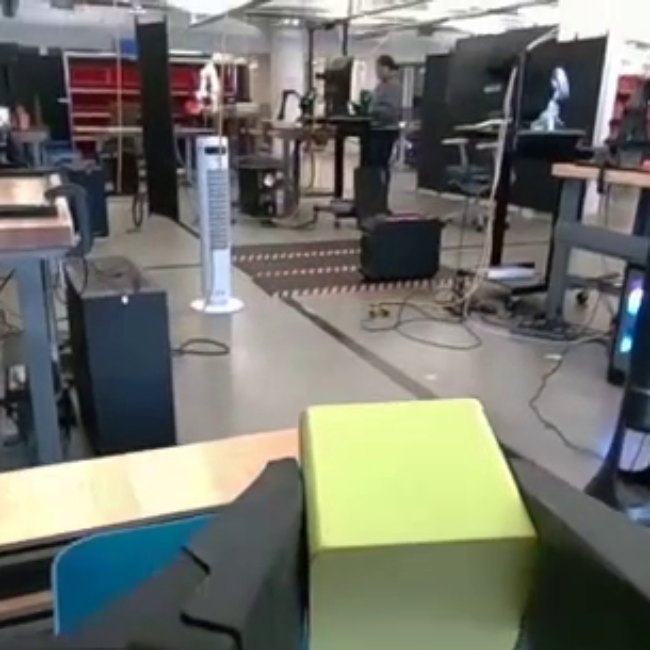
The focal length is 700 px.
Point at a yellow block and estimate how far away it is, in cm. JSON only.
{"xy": [423, 550], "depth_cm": 8.8}
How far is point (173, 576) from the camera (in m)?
0.069
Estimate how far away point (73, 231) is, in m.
1.443
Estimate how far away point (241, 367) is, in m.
2.979
